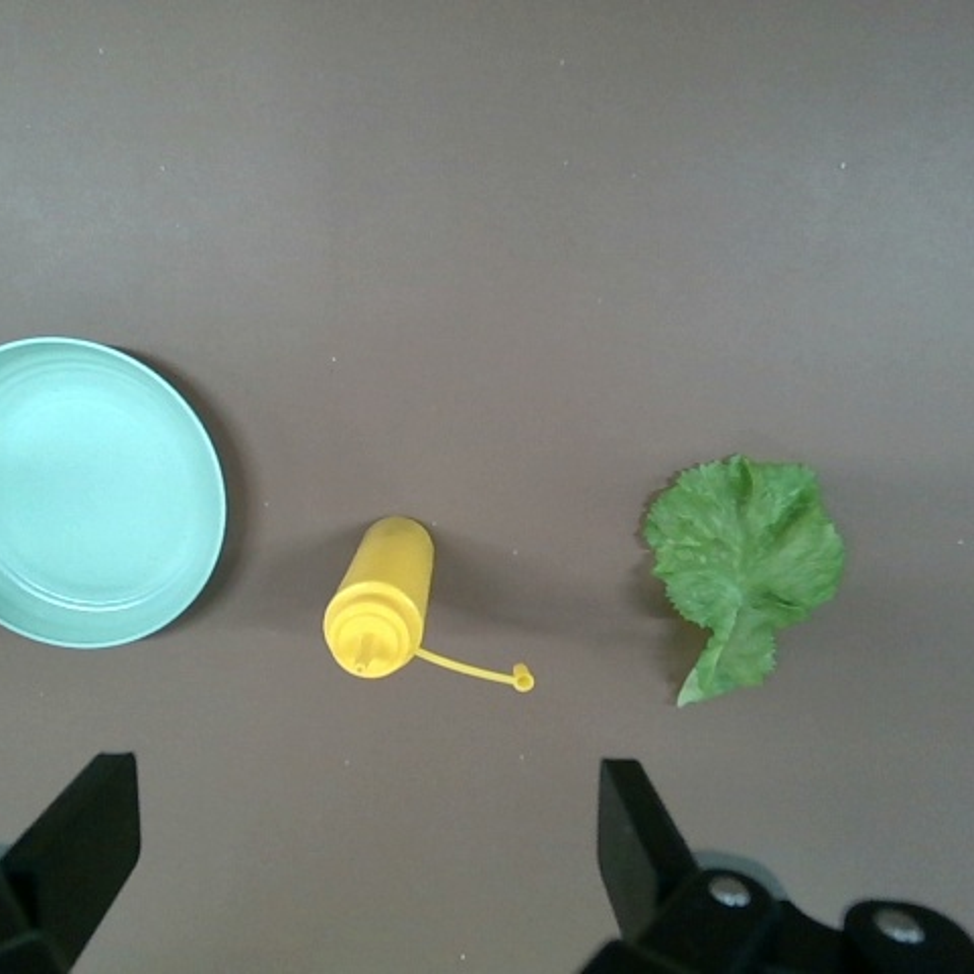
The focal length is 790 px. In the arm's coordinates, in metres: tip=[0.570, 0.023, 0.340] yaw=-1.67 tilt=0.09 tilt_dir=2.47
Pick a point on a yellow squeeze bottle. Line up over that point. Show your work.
Yellow squeeze bottle: at (380, 595)
Spot straight below the gripper: (430, 482)
Gap right in the picture ≈ -0.019 m
Gap up in the picture ≈ -0.029 m
Picture right, in the arm's axes = (cos(yaw), sin(yaw)) = (cos(-1.67), sin(-1.67)) = (-0.099, -0.995)
Picture up, in the arm's axes = (-sin(yaw), cos(yaw)) = (0.995, -0.099)
Move = gap right × picture right + gap up × picture up = -0.019 × (-0.099, -0.995) + (-0.029) × (0.995, -0.099) = (-0.027, 0.022) m
Target = tip + move = (0.570, 0.023) + (-0.027, 0.022) = (0.543, 0.045) m
Distance to move = √((-0.027)² + 0.022²) = 0.035 m
Already lined up (within 0.02 m)? 0.035 ≥ 0.02, so no
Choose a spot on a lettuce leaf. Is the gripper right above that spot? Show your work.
Lettuce leaf: at (743, 565)
Spot straight below the gripper: (430, 482)
Gap right in the picture ≈ 0.195 m
Gap up in the picture ≈ -0.050 m
Picture right, in the arm's axes = (cos(yaw), sin(yaw)) = (cos(-1.67), sin(-1.67)) = (-0.099, -0.995)
Picture up, in the arm's axes = (-sin(yaw), cos(yaw)) = (0.995, -0.099)
Move = gap right × picture right + gap up × picture up = 0.195 × (-0.099, -0.995) + (-0.050) × (0.995, -0.099) = (-0.069, -0.189) m
Target = tip + move = (0.570, 0.023) + (-0.069, -0.189) = (0.501, -0.166) m
Distance to move = √((-0.069)² + (-0.189)²) = 0.201 m
Lined up (within 0.02 m)? 0.201 ≥ 0.02, so no
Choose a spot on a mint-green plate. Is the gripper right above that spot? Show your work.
Mint-green plate: at (70, 492)
Spot straight below the gripper: (430, 482)
Gap right in the picture ≈ -0.233 m
Gap up in the picture ≈ -0.005 m
Picture right, in the arm's axes = (cos(yaw), sin(yaw)) = (cos(-1.67), sin(-1.67)) = (-0.099, -0.995)
Picture up, in the arm's axes = (-sin(yaw), cos(yaw)) = (0.995, -0.099)
Move = gap right × picture right + gap up × picture up = -0.233 × (-0.099, -0.995) + (-0.005) × (0.995, -0.099) = (0.018, 0.232) m
Target = tip + move = (0.570, 0.023) + (0.018, 0.232) = (0.588, 0.255) m
Distance to move = √(0.018² + 0.232²) = 0.233 m
Lined up (within 0.02 m)? 0.233 ≥ 0.02, so no
